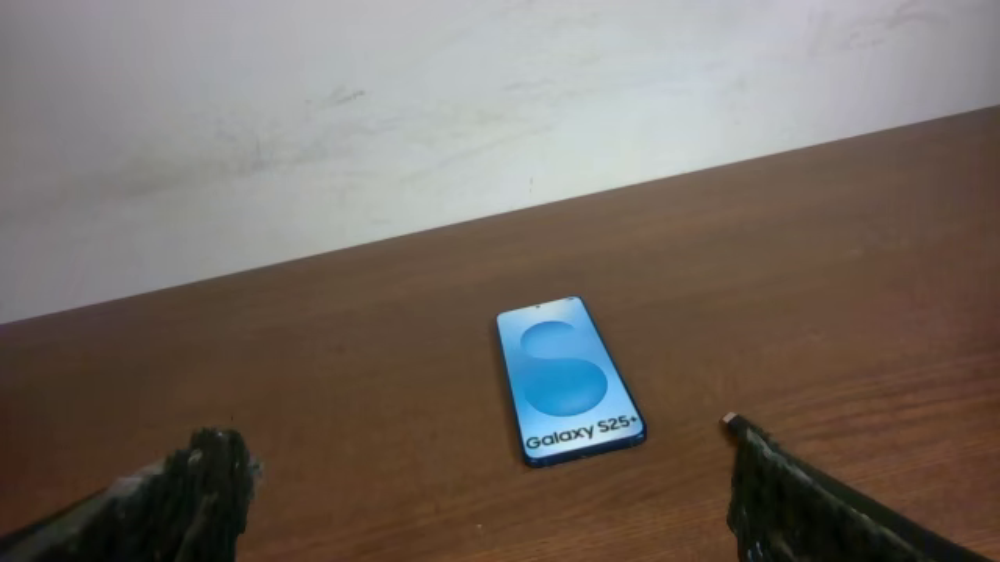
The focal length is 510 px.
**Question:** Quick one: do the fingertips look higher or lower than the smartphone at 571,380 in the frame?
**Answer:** In the frame, the fingertips appear lower than the smartphone at 571,380.

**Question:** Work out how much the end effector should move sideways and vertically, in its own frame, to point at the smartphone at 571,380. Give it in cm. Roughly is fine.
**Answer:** Go 5 cm right and 14 cm down.

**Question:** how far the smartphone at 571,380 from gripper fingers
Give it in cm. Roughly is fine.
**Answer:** Around 26 cm, I'd say.

